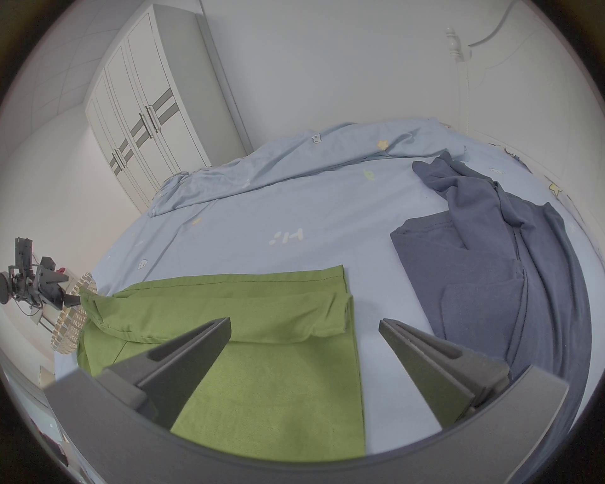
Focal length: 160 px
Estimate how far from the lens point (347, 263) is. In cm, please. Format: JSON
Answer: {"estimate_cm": 17.7}
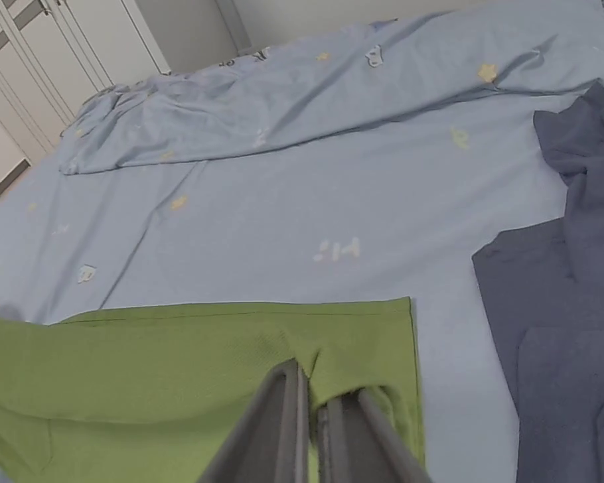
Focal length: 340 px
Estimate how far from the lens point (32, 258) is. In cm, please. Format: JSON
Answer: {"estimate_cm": 59.5}
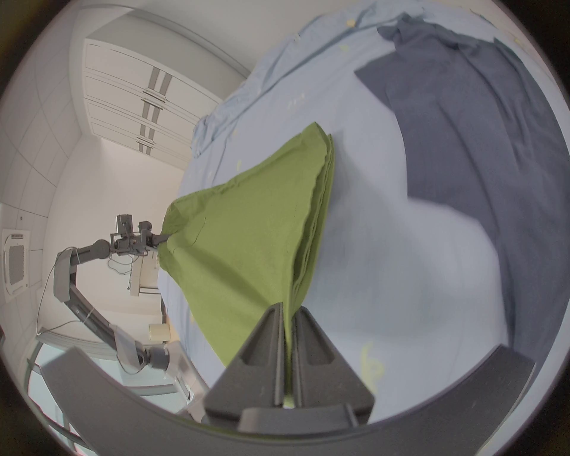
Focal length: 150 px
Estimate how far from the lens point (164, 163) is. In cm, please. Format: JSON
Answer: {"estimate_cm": 184.7}
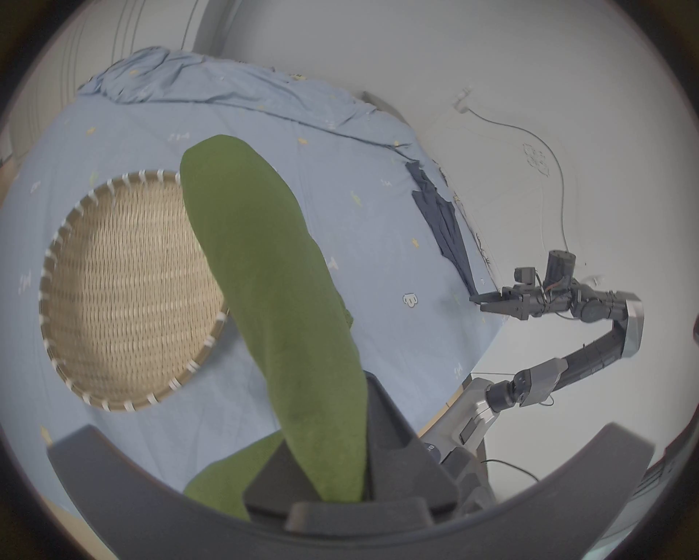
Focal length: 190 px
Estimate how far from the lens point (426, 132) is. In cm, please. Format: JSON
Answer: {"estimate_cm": 112.2}
